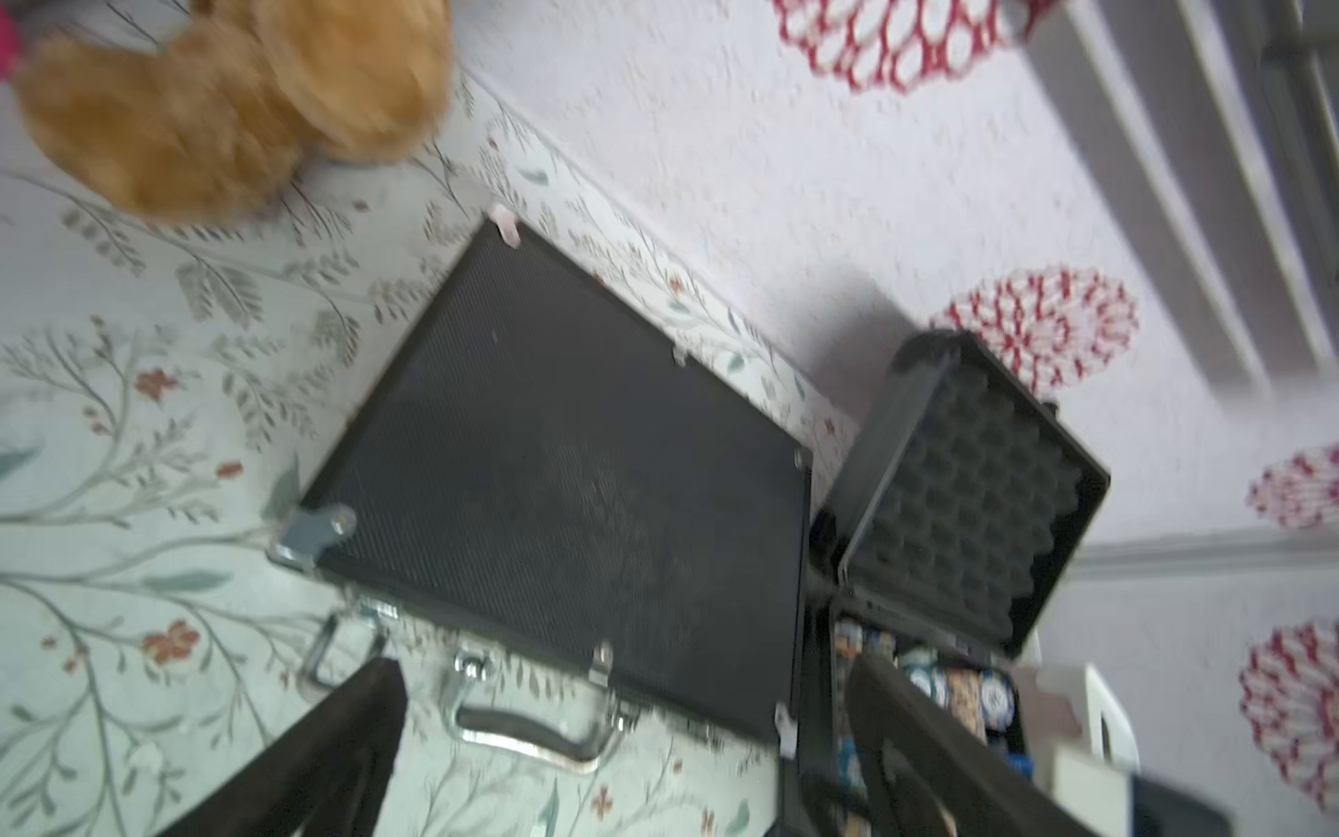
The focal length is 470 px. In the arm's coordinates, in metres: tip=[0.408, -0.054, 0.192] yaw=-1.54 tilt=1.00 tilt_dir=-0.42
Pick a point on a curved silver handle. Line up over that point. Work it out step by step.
Curved silver handle: at (490, 727)
Spot straight below the gripper: (432, 647)
Error right in the image ≈ 0.033 m
Error up in the image ≈ -0.035 m
Image right, in the arm's axes = (cos(yaw), sin(yaw)) = (cos(-1.54), sin(-1.54)) = (0.031, -1.000)
Image up, in the arm's axes = (-sin(yaw), cos(yaw)) = (1.000, 0.031)
Move = error right × image right + error up × image up = 0.033 × (0.031, -1.000) + (-0.035) × (1.000, 0.031) = (-0.034, -0.034) m
Goal = tip + move = (0.408, -0.054) + (-0.034, -0.034) = (0.374, -0.088) m
Distance to move = √((-0.034)² + (-0.034)²) = 0.048 m
Lined up already (within 0.02 m)? 0.048 ≥ 0.02, so no
